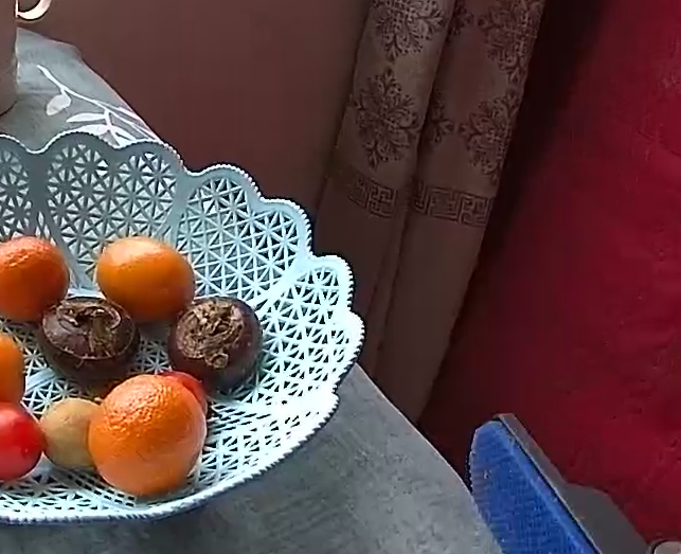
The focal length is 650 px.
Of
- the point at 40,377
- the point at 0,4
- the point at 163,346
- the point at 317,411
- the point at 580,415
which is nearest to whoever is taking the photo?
the point at 317,411

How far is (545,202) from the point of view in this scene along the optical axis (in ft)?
3.28

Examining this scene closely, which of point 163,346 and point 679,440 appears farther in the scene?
point 679,440

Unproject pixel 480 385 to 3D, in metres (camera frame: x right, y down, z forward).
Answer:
(0.250, 0.188, 1.121)

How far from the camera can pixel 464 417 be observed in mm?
1151

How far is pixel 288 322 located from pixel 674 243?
0.77m

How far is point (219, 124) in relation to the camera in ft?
2.95

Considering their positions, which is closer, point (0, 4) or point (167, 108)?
point (0, 4)

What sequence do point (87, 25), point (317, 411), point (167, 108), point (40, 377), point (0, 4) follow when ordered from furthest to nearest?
point (167, 108) > point (87, 25) > point (0, 4) > point (40, 377) > point (317, 411)

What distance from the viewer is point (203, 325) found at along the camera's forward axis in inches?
10.21

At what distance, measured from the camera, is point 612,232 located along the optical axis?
36.20 inches

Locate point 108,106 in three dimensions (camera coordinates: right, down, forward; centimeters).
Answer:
(-17.7, -13.2, 46.7)

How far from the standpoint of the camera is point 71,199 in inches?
11.98

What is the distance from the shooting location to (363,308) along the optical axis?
3.572ft

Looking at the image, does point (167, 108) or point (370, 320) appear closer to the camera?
point (167, 108)

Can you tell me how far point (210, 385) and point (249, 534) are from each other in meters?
0.07

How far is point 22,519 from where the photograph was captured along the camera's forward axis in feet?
0.47

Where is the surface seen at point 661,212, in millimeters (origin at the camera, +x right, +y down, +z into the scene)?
(470, -85, 860)

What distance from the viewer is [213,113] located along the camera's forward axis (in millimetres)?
881

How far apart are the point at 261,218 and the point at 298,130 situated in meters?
0.72

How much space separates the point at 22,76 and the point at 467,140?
2.153 feet

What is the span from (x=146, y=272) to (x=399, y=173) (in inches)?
28.95

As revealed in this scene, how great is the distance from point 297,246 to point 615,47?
0.80 metres
